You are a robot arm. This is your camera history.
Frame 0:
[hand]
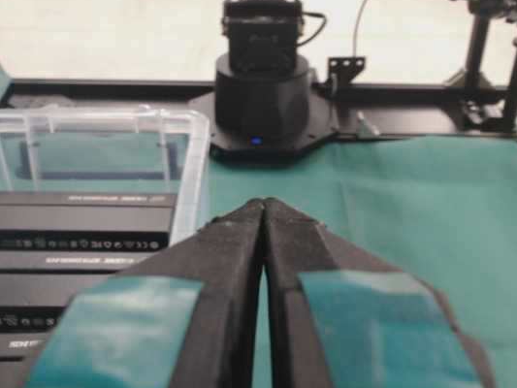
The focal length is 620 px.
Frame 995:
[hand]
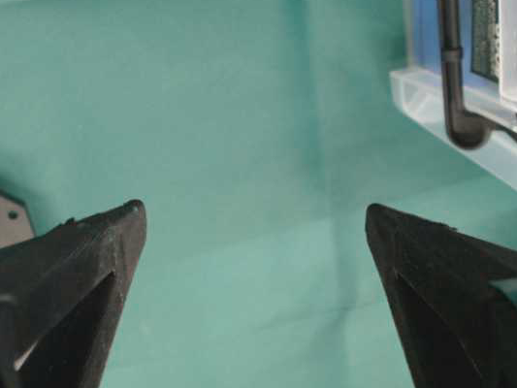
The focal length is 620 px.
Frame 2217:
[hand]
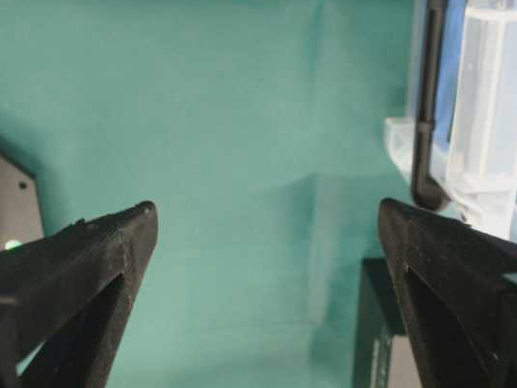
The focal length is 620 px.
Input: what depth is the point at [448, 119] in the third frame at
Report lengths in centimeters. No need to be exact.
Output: 30 cm
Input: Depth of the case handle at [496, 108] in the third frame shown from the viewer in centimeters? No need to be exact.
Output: 24 cm
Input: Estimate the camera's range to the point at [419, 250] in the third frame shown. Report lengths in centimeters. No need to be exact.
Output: 12 cm
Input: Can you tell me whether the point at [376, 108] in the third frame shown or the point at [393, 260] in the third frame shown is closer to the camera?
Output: the point at [393, 260] in the third frame shown
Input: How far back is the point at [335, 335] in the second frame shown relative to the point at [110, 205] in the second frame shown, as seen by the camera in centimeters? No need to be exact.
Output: 7 cm
